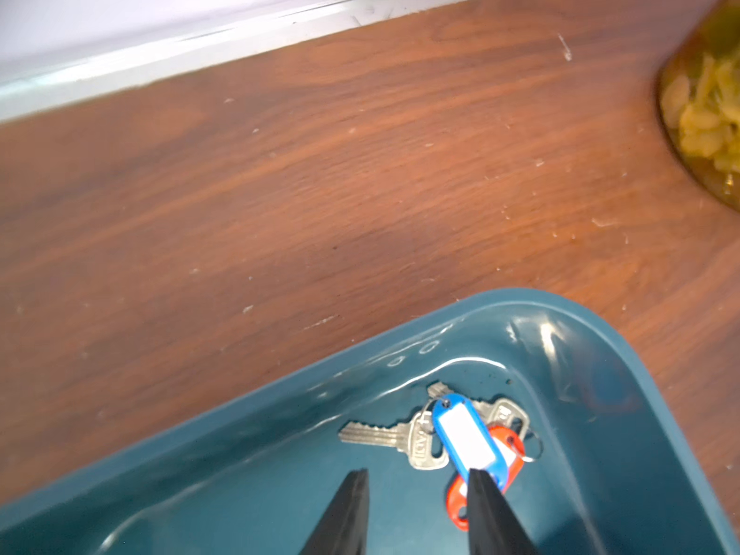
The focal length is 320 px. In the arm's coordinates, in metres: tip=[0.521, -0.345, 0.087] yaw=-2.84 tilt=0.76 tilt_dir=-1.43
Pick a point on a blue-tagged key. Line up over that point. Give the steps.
Blue-tagged key: pixel (468, 442)
Where the gripper would land: (393, 445)
Gap right in the picture ~ 0.034 m
Gap up in the picture ~ 0.001 m
Picture right, in the arm's axes = (cos(yaw), sin(yaw)) = (cos(-2.84), sin(-2.84)) = (-0.955, -0.297)
Picture up, in the arm's axes = (-sin(yaw), cos(yaw)) = (0.297, -0.955)
Move = gap right * picture right + gap up * picture up = 0.034 * (-0.955, -0.297) + 0.001 * (0.297, -0.955) = (-0.032, -0.011) m
Goal = tip + move = (0.521, -0.345) + (-0.032, -0.011) = (0.489, -0.356) m
Length of the move = sqrt((-0.032)**2 + (-0.011)**2) = 0.034 m
Lined up already (within 0.02 m)? 0.034 >= 0.02, so no
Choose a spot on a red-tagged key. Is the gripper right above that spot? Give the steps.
Red-tagged key: pixel (509, 442)
Where the gripper would land: (393, 445)
Gap right in the picture ~ 0.054 m
Gap up in the picture ~ 0.000 m
Picture right, in the arm's axes = (cos(yaw), sin(yaw)) = (cos(-2.84), sin(-2.84)) = (-0.955, -0.297)
Picture up, in the arm's axes = (-sin(yaw), cos(yaw)) = (0.297, -0.955)
Move = gap right * picture right + gap up * picture up = 0.054 * (-0.955, -0.297) + 0.000 * (0.297, -0.955) = (-0.052, -0.016) m
Goal = tip + move = (0.521, -0.345) + (-0.052, -0.016) = (0.469, -0.361) m
Length of the move = sqrt((-0.052)**2 + (-0.016)**2) = 0.054 m
Lined up (within 0.02 m)? 0.054 >= 0.02, so no
